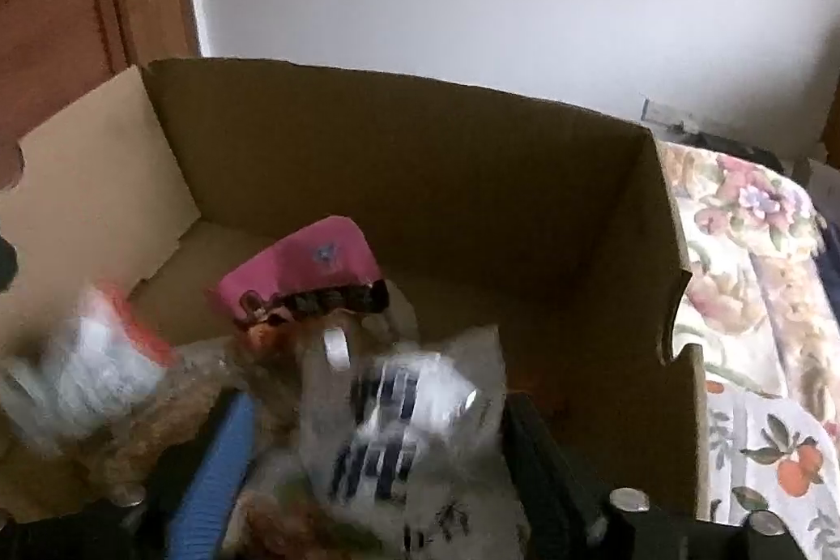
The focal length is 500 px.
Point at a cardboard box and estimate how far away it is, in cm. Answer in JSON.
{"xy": [531, 217], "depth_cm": 25.1}
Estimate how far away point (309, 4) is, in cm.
168.7
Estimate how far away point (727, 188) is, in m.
0.806
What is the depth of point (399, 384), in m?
0.110
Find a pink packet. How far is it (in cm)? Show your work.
Pixel: (324, 268)
Opposite edges: (221, 279), (376, 261)
Apparent size = √((376 - 221)² + (279 - 261)²) = 156 px
Actual size ≈ 6.9 cm
Distance = focal length × actual size / apparent size = 500 × 6.9 / 156 = 22.1 cm
